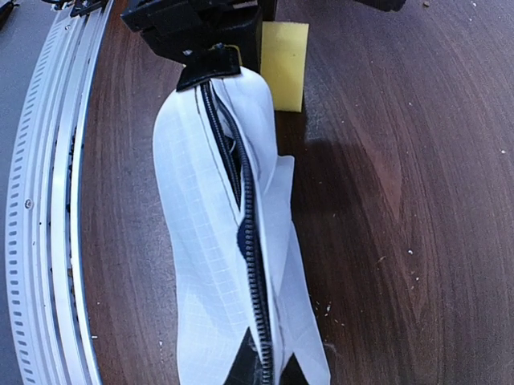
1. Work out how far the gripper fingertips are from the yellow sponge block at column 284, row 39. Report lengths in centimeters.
17.1
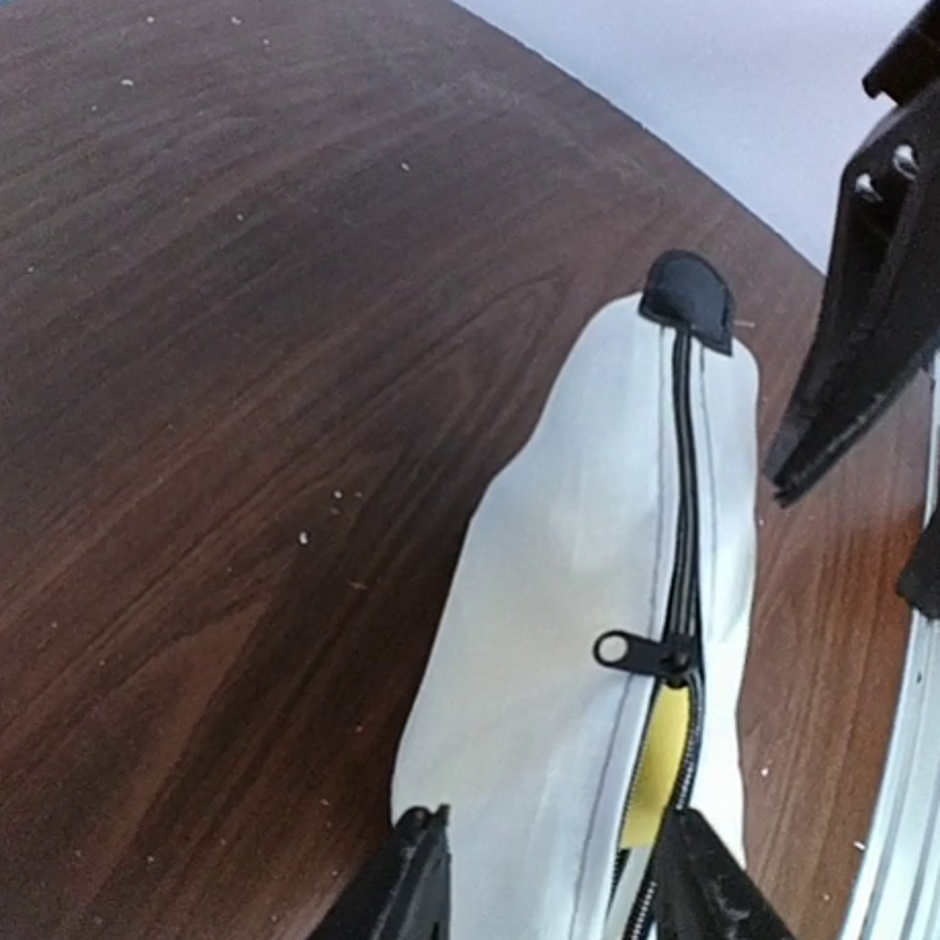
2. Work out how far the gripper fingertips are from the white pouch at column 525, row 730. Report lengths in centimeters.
3.7
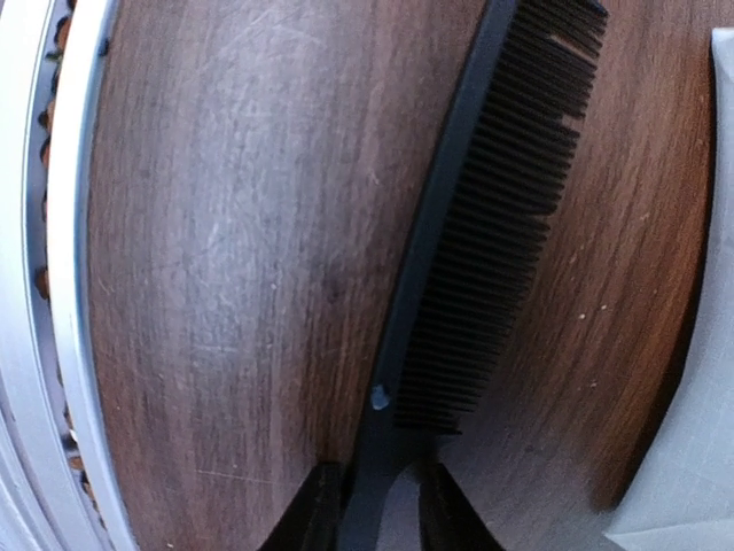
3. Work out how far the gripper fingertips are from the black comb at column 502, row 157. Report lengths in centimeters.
8.3
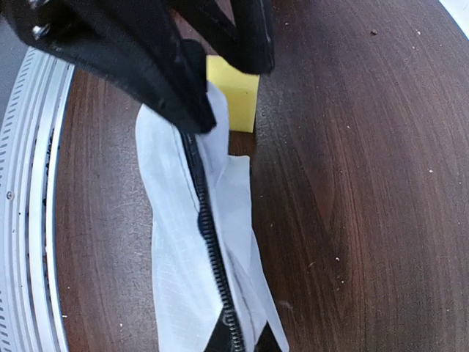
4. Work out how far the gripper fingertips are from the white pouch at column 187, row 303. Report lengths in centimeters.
5.2
